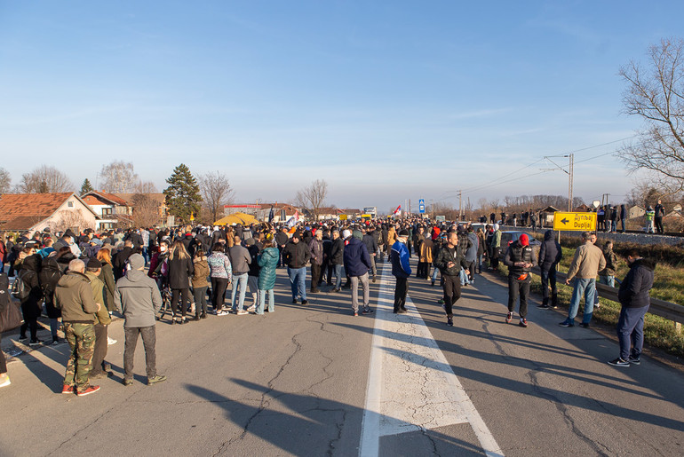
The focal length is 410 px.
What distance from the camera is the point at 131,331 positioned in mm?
5789

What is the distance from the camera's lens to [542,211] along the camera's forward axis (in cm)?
5319

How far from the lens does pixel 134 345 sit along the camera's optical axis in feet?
19.0

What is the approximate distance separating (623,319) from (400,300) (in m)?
4.63

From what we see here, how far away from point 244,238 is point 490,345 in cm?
1396

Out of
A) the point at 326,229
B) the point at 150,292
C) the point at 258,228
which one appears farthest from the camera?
the point at 258,228

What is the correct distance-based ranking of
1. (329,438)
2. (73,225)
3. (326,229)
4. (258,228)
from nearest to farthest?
(329,438)
(326,229)
(258,228)
(73,225)

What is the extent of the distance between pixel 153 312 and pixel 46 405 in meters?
1.62

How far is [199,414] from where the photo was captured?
15.7ft

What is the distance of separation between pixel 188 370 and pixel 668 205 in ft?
130

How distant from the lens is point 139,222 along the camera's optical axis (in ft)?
139

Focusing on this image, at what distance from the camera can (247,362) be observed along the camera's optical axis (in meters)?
6.53

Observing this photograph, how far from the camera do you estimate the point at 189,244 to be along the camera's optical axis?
605 inches

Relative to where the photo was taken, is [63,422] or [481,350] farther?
[481,350]

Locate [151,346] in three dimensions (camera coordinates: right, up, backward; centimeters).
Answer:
(-273, -170, -586)

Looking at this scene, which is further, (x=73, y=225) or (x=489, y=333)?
(x=73, y=225)

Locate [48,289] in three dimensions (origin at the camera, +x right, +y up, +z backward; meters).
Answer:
(-5.22, -1.09, -7.26)

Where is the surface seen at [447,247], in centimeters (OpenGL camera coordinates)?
(234, -42, -909)

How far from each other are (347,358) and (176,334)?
3989 millimetres

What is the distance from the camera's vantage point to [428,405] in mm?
4953

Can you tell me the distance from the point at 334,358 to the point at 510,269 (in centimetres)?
461

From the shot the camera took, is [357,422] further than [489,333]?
No

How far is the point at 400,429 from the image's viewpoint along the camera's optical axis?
4.41 metres
